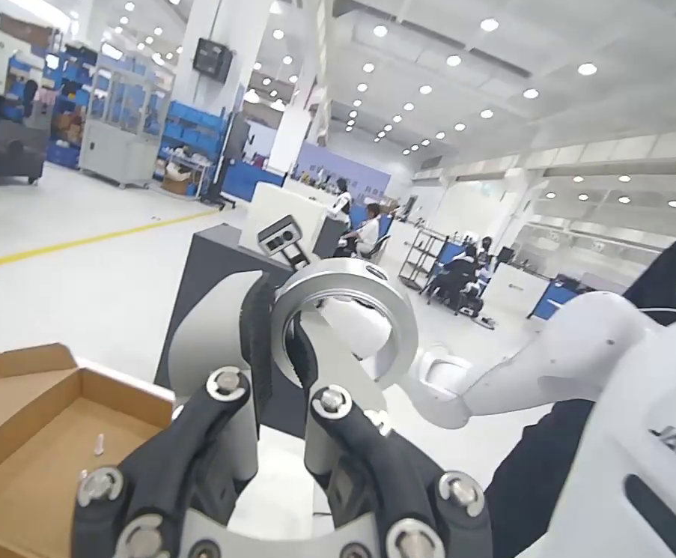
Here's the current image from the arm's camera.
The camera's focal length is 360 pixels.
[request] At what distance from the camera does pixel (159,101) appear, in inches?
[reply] I'd estimate 211.0 inches.
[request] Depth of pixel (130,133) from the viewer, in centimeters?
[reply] Looks like 521.1 centimeters.
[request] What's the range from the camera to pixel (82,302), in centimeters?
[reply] Close to 209.3 centimeters.
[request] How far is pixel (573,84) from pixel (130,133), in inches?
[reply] My estimate is 274.7 inches.
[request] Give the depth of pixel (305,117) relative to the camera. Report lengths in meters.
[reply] Somewhere near 7.274 meters.
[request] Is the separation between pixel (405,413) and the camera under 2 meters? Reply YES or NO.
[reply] NO.
